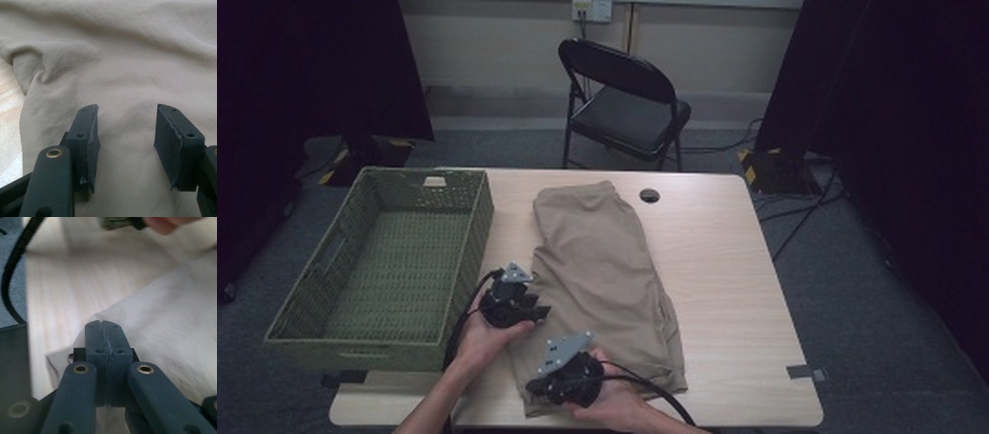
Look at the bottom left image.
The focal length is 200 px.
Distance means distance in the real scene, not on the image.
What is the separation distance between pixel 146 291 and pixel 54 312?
75 mm

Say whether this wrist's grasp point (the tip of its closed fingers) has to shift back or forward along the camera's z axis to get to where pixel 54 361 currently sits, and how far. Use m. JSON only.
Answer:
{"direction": "forward", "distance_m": 0.022}

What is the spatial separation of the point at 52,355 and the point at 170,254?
0.137 m

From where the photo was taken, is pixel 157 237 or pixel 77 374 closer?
pixel 77 374

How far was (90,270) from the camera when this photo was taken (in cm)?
17.7

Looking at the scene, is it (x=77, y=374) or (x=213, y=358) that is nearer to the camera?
(x=77, y=374)

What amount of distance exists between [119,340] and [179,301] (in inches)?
3.00

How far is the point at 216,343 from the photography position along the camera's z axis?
11.9cm

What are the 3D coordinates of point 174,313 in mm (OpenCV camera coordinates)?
(43, -8, 136)

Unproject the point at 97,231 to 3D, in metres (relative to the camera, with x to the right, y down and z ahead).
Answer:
(-0.012, -0.099, 0.206)

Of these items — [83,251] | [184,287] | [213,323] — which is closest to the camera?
[213,323]

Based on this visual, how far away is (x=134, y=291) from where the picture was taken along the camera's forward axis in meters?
0.164

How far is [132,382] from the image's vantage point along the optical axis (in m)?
0.070

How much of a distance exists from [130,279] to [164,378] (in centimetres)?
11.9

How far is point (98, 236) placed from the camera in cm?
20.1

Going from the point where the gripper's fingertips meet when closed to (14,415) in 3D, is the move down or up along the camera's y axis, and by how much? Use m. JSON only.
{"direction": "down", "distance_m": 0.017}

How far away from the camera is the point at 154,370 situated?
0.072 m

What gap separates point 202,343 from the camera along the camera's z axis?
0.387 feet

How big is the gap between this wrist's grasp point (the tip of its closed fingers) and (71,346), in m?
0.035

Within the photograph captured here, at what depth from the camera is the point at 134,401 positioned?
7.4 centimetres

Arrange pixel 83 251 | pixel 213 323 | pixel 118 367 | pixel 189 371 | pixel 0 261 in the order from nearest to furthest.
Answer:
pixel 118 367 → pixel 189 371 → pixel 213 323 → pixel 83 251 → pixel 0 261

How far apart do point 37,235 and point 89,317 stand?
0.123 m

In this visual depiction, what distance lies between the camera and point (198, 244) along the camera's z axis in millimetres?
191

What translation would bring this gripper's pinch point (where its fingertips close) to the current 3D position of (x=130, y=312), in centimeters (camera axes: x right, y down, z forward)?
(2.1, -1.6, 3.1)

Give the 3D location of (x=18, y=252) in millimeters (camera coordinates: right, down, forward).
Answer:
(-93, -75, 193)

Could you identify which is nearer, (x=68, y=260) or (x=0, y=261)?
(x=68, y=260)

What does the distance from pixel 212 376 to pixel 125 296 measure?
84 mm
